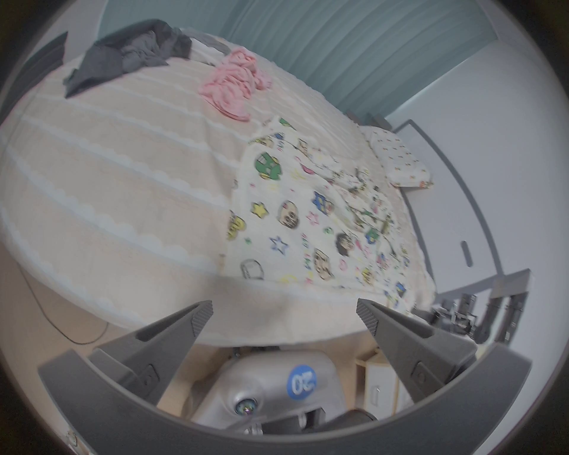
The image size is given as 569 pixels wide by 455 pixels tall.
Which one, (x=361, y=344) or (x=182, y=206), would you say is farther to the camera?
(x=361, y=344)

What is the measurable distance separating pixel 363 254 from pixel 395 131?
5.062 feet

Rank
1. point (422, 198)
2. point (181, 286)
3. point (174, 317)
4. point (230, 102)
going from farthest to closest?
1. point (422, 198)
2. point (230, 102)
3. point (181, 286)
4. point (174, 317)

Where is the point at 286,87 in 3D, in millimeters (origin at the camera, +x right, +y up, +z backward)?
(13, 636, -546)

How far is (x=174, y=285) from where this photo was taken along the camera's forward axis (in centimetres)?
12.3

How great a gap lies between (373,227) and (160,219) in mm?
454

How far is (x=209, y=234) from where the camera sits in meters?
0.161

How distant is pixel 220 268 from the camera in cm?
15.3

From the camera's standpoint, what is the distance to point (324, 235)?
0.259 meters

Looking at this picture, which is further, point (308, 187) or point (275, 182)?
point (308, 187)

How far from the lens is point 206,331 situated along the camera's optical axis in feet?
0.421

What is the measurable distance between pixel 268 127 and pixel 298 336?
38.1 cm

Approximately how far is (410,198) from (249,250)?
1.250 metres

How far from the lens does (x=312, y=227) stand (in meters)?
0.250

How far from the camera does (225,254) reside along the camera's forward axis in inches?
6.34

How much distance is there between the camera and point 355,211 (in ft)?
1.187

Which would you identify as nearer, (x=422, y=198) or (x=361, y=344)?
(x=361, y=344)

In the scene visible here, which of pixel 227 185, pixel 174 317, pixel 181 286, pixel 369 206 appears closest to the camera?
pixel 174 317

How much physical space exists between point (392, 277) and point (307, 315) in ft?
1.019

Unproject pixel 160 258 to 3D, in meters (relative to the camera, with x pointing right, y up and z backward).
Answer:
(-0.121, -0.031, -0.124)

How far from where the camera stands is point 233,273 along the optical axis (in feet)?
0.521

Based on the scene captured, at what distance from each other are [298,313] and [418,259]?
2.698 ft

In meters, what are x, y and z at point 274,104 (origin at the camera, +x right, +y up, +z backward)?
(-0.029, 0.384, -0.399)
